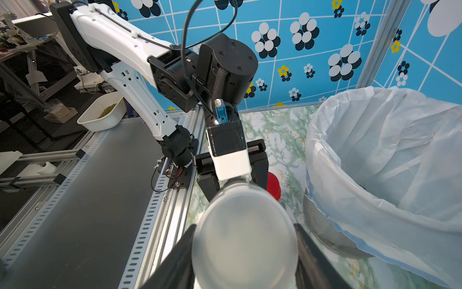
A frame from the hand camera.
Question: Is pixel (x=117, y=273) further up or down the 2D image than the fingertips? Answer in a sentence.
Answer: In the 2D image, pixel (x=117, y=273) appears further down.

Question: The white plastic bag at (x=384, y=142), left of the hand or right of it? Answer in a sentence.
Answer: With the gripper as reference, the white plastic bag at (x=384, y=142) sits to the right.

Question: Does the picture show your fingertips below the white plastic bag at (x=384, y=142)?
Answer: Yes.

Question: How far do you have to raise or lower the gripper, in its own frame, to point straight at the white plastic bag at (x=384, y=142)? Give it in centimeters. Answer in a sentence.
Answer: The TCP, moving up or down in the tool frame to center on the white plastic bag at (x=384, y=142), needs to go 6.1 cm down.

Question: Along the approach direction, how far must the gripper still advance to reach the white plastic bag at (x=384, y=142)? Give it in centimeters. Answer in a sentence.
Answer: To be level with the white plastic bag at (x=384, y=142), the gripper must still advance 23.2 cm.

